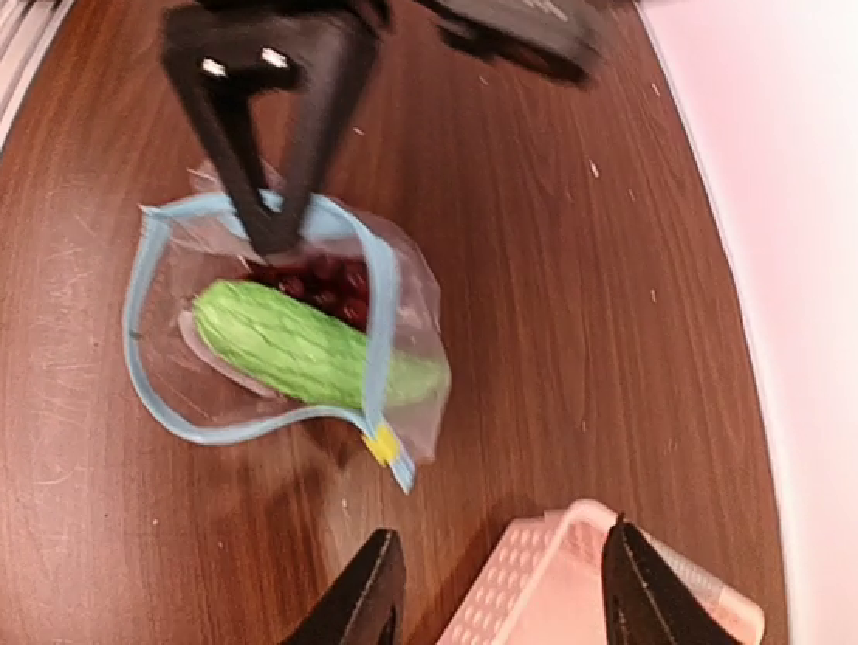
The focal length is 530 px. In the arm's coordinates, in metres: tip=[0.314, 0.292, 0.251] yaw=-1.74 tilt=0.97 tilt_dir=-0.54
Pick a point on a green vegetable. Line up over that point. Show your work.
Green vegetable: at (301, 351)
Going straight down, the gripper lands at: (321, 520)
Offset right in the picture ≈ -0.030 m
Offset up in the picture ≈ 0.075 m
Picture right, in the arm's axes = (cos(yaw), sin(yaw)) = (cos(-1.74), sin(-1.74)) = (-0.168, -0.986)
Picture up, in the arm's axes = (-sin(yaw), cos(yaw)) = (0.986, -0.168)
Move = offset right · picture right + offset up · picture up = -0.030 · (-0.168, -0.986) + 0.075 · (0.986, -0.168) = (0.079, 0.017) m
New position = tip + move = (0.314, 0.292) + (0.079, 0.017) = (0.393, 0.309) m
Length of the move = √(0.079² + 0.017²) = 0.081 m
Lined up to begin with (within 0.02 m)? 0.081 ≥ 0.02, so no
